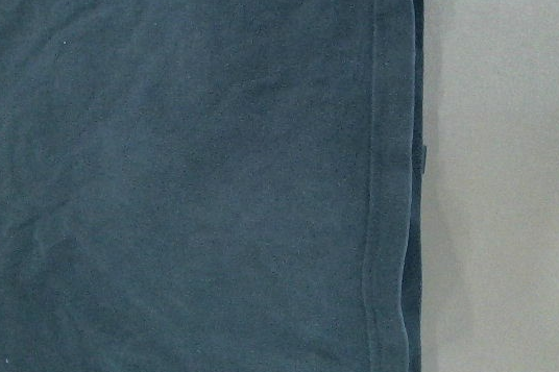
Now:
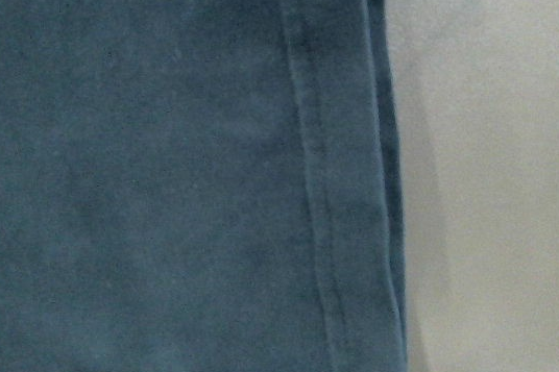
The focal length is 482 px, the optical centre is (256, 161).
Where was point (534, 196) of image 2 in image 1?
out of view
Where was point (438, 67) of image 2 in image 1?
[444, 355]
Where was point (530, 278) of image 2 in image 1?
out of view
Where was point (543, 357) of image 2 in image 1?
out of view
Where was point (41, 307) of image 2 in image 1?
out of view
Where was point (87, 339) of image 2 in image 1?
out of view
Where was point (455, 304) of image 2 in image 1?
out of view
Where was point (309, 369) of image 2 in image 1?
out of view
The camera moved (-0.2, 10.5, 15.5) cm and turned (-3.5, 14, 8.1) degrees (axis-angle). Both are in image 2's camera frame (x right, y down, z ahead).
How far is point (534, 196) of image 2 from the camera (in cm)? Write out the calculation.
In image 1: out of view, so can't triangulate
Estimated depth: about 13.5 cm
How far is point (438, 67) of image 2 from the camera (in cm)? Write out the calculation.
In image 1: (444, 355)
Lens distortion: small
Without the rotation = (444, 355) rotated by (3.5, -14, -8.1) degrees = (337, 292)
Parallax in y = 292 - 67 = 225 px
Pixels from centre = 292 - 161 = 131 px
Depth = (focal length * move down - pixels from centre * move ahead) / parallax = (482 * 10.5 - 131 * 15.5) / 225 = (5061 - 2030.5) / 225 = 3030.5 / 225 = 13.5 cm
